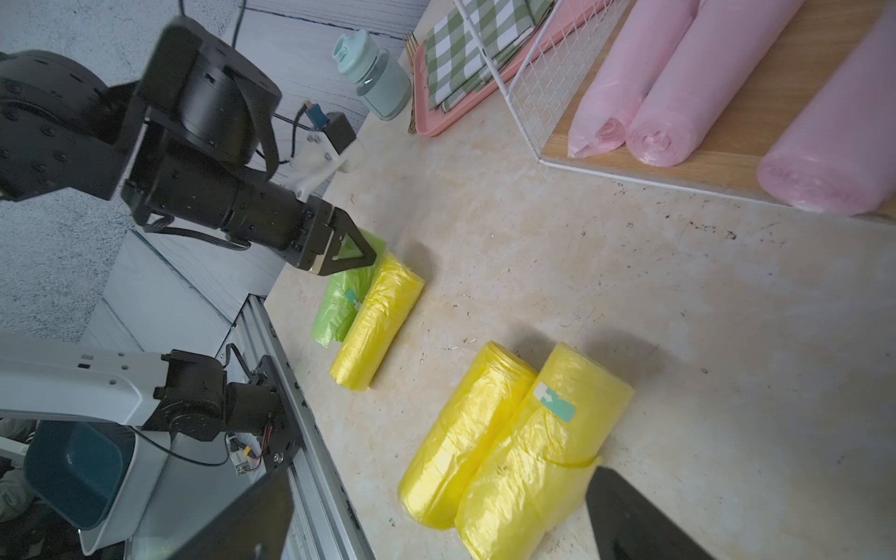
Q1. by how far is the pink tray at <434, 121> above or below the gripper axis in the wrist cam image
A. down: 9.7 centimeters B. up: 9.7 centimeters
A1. B

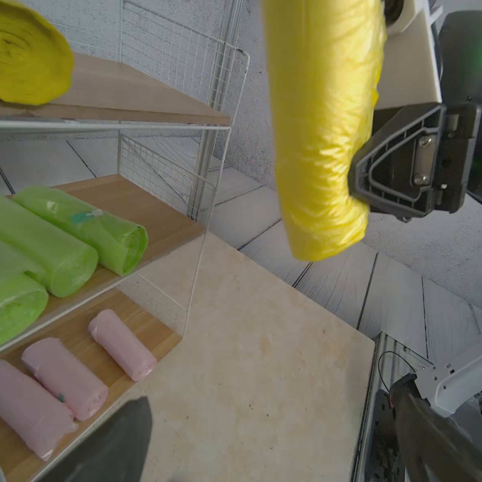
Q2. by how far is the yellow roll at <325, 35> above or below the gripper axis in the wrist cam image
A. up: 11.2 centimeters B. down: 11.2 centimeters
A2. A

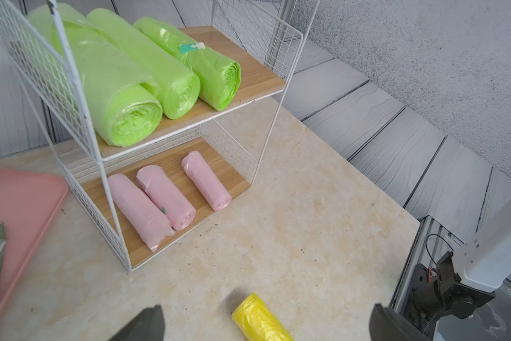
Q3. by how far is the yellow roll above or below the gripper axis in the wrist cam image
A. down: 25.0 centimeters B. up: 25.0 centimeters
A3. A

